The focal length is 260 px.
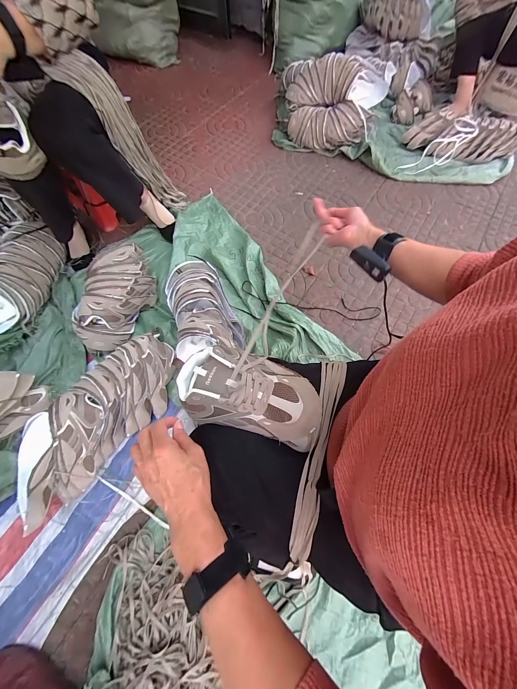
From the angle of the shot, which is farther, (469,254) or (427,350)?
(469,254)

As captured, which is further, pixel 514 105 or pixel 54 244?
pixel 514 105

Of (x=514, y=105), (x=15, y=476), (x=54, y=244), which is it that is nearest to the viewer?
(x=15, y=476)

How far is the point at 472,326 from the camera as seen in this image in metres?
0.207

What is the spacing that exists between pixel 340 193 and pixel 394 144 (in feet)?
1.529

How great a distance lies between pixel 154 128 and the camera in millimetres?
1272

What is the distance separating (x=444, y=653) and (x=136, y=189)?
110.8 cm

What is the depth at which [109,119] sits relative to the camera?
28.69 inches

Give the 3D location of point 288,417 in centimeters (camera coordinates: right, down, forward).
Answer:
(4.7, 11.6, 41.2)

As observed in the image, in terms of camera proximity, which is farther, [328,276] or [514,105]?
[514,105]

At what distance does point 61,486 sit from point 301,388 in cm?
61.1

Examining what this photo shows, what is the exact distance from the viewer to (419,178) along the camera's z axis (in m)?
1.234

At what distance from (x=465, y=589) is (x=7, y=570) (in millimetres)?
952

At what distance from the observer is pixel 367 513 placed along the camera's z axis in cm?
21.8

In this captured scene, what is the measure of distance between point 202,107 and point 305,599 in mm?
2012

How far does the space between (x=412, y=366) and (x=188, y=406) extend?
1.118 feet

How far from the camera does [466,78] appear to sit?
1272 millimetres

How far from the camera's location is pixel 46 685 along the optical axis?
0.515 m

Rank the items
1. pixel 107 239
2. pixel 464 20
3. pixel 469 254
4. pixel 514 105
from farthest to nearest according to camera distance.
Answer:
pixel 514 105 > pixel 464 20 > pixel 107 239 > pixel 469 254

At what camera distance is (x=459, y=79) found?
1.279 m

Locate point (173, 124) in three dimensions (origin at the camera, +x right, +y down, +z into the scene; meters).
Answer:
(-0.426, -1.107, 1.315)

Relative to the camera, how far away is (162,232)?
3.362 feet

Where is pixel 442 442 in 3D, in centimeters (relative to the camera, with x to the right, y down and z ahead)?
(12.9, 6.9, 18.4)
